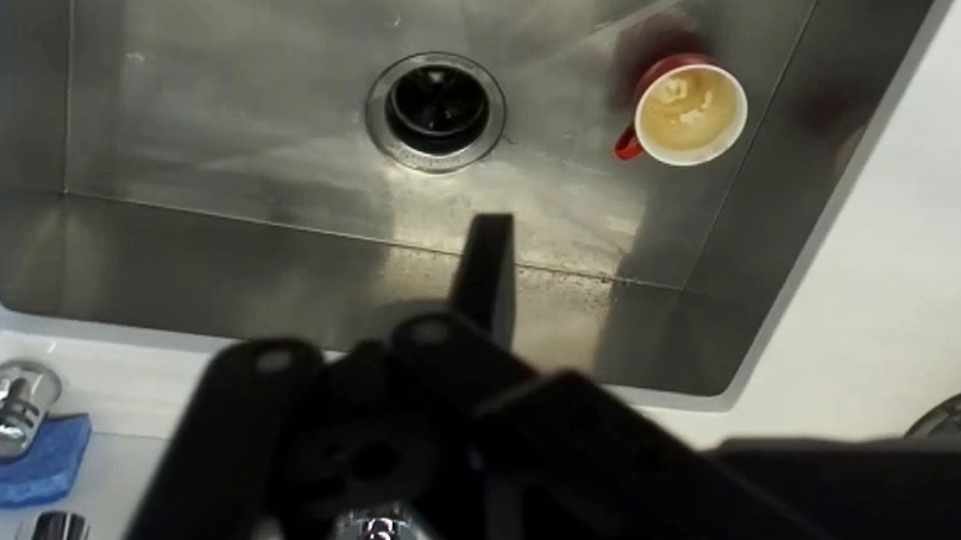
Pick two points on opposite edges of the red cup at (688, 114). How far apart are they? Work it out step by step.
Physical size ≈ 9.4 cm
Opposite edges: (635, 98), (742, 130)
Size in pixels = √((742 − 635)² + (130 − 98)²) = 112 px
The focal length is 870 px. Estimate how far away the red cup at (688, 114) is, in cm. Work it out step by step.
Depth = focal length × physical size ÷ size in pixels = 870 × 9.4 ÷ 112 = 73.0 cm
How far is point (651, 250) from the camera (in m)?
0.846
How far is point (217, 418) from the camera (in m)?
0.097
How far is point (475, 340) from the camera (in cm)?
11.3
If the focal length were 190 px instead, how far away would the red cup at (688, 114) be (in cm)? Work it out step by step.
Depth = focal length × physical size ÷ size in pixels = 190 × 9.4 ÷ 112 = 15.9 cm
